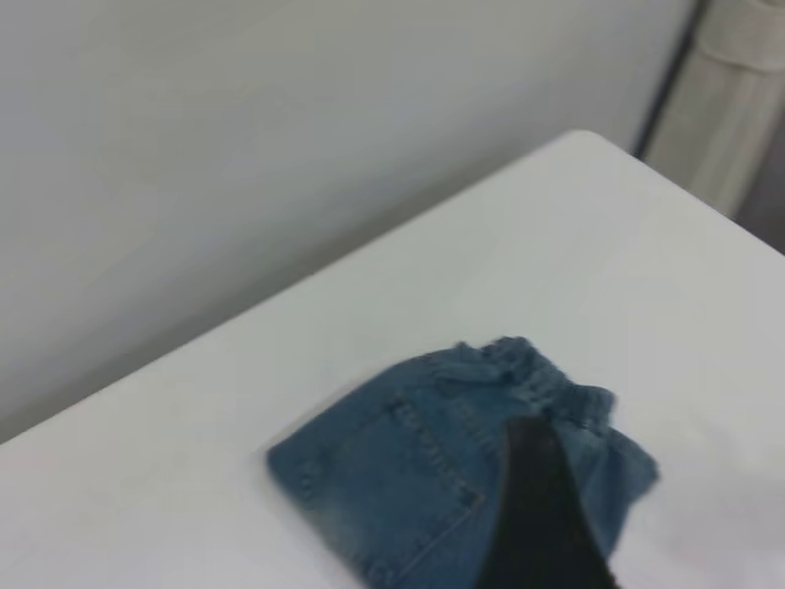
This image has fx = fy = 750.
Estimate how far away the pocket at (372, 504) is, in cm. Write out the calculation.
True size ≈ 12.2 cm
Edges: (326, 539), (443, 451)
Apparent size = √((443 − 326)² + (539 − 451)²) = 146 px
Distance from the camera = focal length × true size ÷ apparent size = 750 × 12.2 ÷ 146 = 62.7 cm
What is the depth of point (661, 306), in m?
0.847
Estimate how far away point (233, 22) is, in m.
0.651
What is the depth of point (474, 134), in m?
1.072
